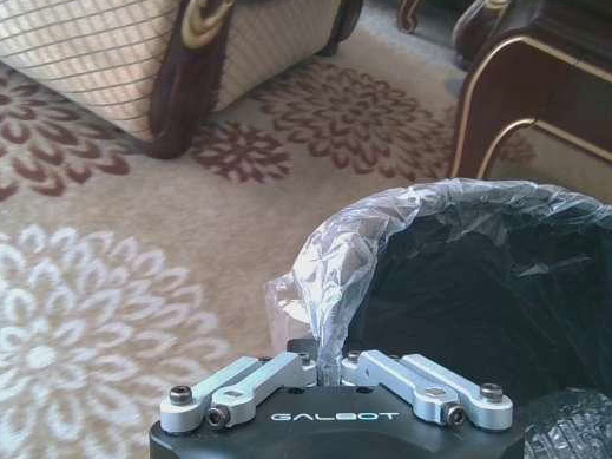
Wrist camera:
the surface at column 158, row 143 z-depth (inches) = 32.6
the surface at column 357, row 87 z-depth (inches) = 54.6
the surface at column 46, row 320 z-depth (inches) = 22.6
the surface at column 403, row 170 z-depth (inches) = 43.9
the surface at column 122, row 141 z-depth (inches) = 34.5
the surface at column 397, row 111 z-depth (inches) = 53.3
